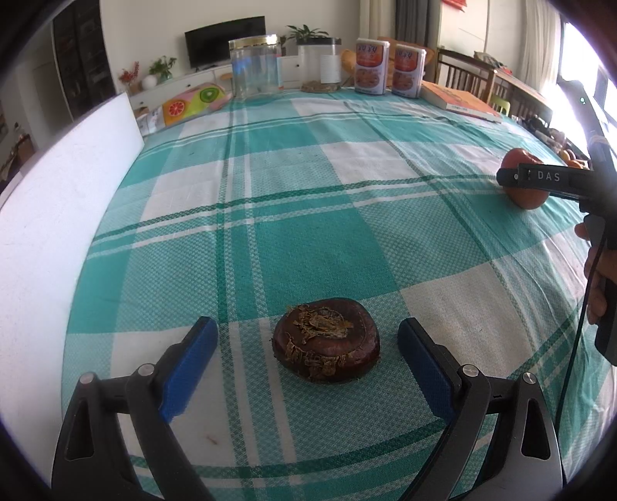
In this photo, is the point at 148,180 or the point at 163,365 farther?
the point at 148,180

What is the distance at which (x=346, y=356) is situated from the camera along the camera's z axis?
8.3 cm

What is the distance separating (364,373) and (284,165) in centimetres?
18.1

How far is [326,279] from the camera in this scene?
132mm

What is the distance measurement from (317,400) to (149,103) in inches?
118.55

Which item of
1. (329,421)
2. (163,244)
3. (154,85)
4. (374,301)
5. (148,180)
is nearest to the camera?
(329,421)

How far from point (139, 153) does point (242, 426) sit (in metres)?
0.357

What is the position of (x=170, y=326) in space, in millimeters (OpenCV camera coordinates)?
(-76, 40, 115)

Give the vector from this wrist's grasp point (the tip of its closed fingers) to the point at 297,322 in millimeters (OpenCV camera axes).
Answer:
(-3, -7, -35)

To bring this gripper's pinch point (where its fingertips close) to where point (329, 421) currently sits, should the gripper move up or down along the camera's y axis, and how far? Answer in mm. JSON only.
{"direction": "down", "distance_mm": 40}

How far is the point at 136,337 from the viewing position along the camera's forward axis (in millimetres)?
109

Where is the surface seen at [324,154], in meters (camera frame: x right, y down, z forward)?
(0.018, -0.097, 0.216)

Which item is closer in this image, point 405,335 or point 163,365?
point 163,365

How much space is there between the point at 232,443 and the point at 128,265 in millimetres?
140

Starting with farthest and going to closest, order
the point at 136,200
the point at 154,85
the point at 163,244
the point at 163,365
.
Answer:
the point at 154,85 → the point at 136,200 → the point at 163,244 → the point at 163,365

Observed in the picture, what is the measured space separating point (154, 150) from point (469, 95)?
2.312ft

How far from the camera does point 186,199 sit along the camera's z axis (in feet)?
0.601

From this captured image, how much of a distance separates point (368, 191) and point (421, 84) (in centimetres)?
44.1

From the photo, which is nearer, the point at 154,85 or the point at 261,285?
the point at 261,285

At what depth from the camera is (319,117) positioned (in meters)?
0.281

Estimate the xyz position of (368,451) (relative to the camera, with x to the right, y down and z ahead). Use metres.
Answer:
(0.028, 0.087, 0.077)

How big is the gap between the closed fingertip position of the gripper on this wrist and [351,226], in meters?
0.068

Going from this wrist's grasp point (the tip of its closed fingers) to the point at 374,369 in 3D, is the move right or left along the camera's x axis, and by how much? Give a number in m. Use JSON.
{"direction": "right", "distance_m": 0.033}

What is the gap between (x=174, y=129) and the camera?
0.302 m

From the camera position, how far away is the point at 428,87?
14.61 inches

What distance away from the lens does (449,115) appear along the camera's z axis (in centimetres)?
33.4

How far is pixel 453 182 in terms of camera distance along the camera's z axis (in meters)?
0.191
